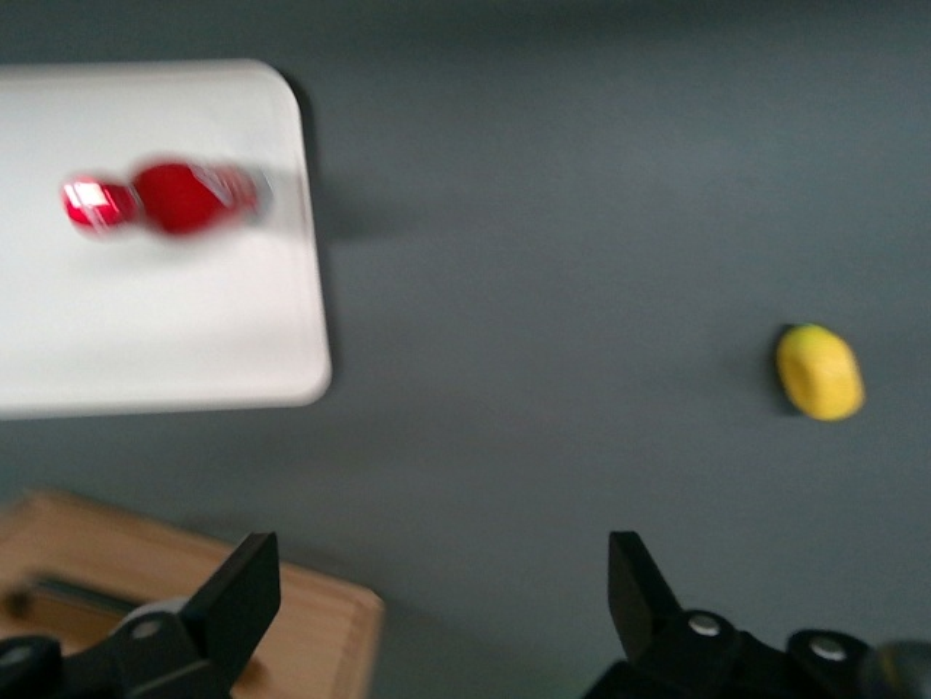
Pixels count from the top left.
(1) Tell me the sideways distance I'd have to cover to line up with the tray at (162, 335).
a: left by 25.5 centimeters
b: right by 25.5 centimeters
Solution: a
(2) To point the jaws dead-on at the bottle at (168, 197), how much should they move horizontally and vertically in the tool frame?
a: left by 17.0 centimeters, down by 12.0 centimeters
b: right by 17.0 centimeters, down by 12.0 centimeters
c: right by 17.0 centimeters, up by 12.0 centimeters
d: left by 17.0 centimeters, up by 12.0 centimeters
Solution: d
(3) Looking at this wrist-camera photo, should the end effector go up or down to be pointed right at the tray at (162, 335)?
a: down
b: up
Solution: b
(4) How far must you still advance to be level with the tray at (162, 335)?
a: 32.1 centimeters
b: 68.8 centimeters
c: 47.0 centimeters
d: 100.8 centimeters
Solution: a
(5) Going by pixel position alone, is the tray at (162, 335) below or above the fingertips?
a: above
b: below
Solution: a
